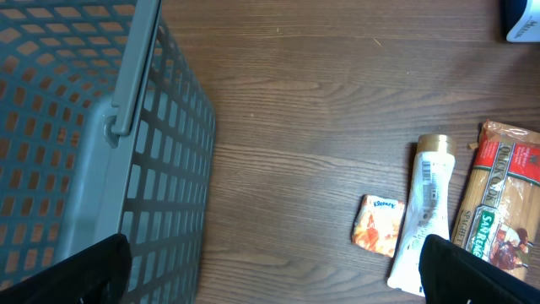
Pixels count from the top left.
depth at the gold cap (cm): 36
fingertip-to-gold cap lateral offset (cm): 22 to the right
